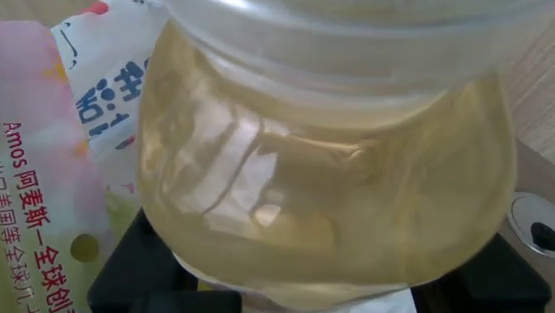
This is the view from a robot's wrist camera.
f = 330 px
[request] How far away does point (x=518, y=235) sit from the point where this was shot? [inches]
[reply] 11.5
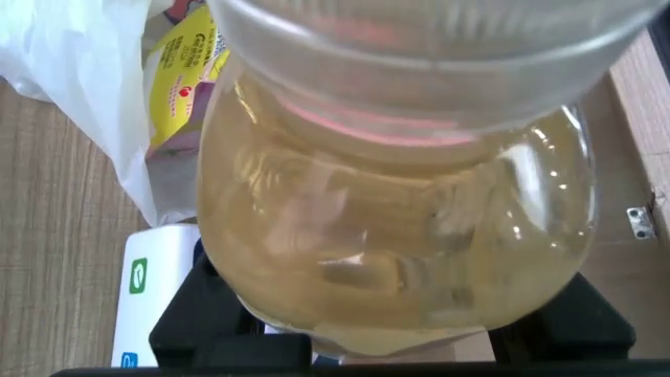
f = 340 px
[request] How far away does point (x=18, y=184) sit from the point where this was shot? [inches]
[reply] 6.6
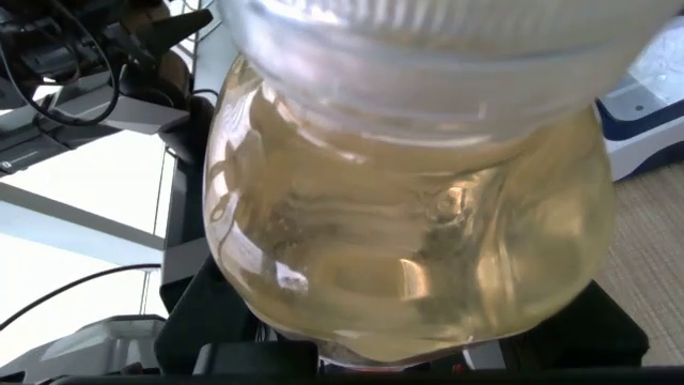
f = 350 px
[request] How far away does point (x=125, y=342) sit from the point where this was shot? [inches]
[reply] 14.9
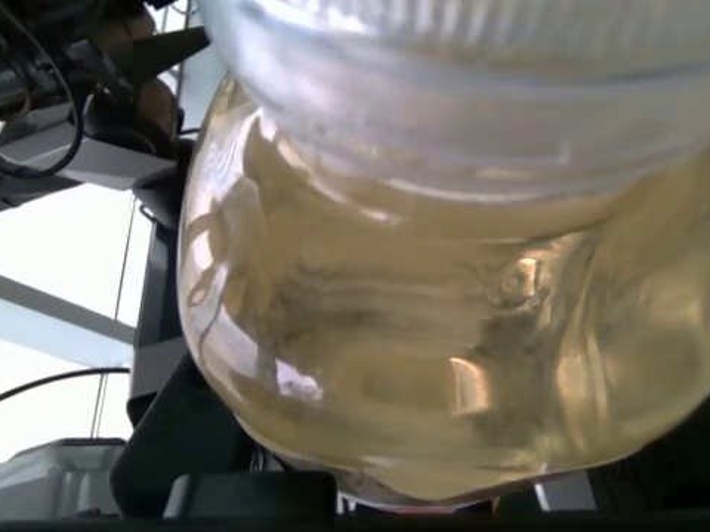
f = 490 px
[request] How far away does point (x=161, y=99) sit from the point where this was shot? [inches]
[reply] 16.9
